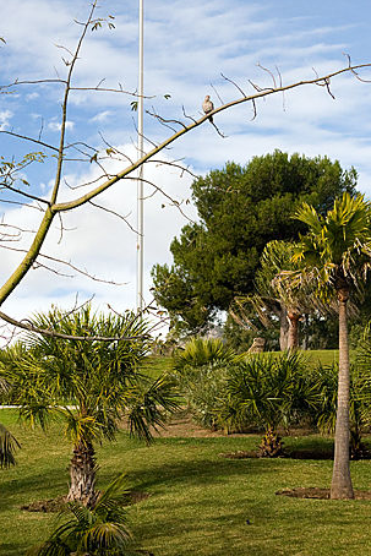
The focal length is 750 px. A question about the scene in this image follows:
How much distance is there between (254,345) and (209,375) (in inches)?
505

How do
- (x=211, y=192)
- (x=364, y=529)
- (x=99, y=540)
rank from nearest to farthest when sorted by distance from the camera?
(x=99, y=540) → (x=364, y=529) → (x=211, y=192)

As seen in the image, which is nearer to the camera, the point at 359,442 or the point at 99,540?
the point at 99,540

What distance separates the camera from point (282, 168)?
120 feet

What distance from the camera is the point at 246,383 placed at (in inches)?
728

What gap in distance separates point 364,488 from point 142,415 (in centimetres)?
481

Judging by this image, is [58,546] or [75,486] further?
[75,486]

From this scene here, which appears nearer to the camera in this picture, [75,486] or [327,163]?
[75,486]

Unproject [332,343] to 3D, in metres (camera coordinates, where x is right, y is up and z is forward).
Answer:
(8.21, -3.62, 43.07)

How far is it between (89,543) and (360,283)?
25.5ft

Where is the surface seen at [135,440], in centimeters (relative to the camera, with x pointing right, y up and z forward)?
(-137, -438, 2081)

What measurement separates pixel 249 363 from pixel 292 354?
1.50m

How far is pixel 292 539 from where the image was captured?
424 inches

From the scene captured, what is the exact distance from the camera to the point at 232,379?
19236mm

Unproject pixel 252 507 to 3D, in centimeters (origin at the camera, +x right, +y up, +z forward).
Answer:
(112, -383, 1309)

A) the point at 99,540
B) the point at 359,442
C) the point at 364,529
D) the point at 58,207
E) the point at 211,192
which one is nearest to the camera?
the point at 58,207

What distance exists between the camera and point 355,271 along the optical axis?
45.1ft

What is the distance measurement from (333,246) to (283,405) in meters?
5.83

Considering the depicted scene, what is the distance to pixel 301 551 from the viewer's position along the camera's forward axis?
397 inches

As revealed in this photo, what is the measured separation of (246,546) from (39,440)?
40.7ft

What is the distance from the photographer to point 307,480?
623 inches

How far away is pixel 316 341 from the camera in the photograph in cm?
4375

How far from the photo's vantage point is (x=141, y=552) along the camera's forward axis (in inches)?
389
